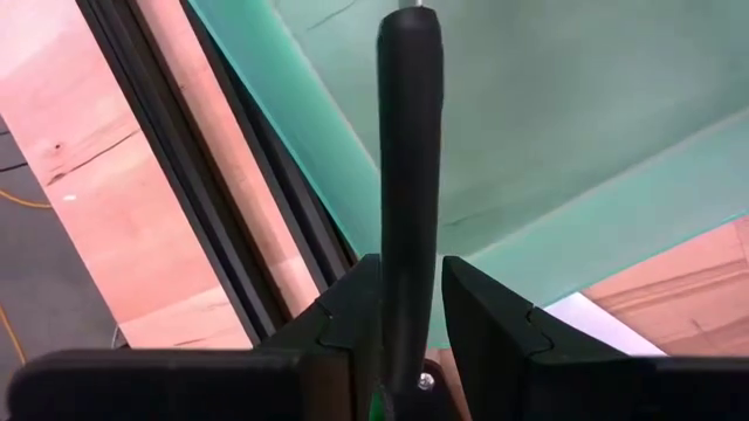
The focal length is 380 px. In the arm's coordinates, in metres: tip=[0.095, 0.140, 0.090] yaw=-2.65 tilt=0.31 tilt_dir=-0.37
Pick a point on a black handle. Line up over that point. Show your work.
Black handle: pixel (410, 41)
Spot straight below the gripper: (412, 280)
Gap right in the image ≈ 0.003 m
Gap up in the image ≈ 0.058 m
Image right, in the arm's axes = (cos(yaw), sin(yaw)) = (cos(-2.65), sin(-2.65)) = (-0.882, -0.472)
Image up, in the arm's axes = (-sin(yaw), cos(yaw)) = (0.472, -0.882)
Move = gap right × image right + gap up × image up = 0.003 × (-0.882, -0.472) + 0.058 × (0.472, -0.882) = (0.025, -0.053) m
Target = tip + move = (0.095, 0.140) + (0.025, -0.053) = (0.120, 0.087) m
Distance to move = √(0.025² + (-0.053)²) = 0.059 m
Lined up already (within 0.02 m)? 0.059 ≥ 0.02, so no
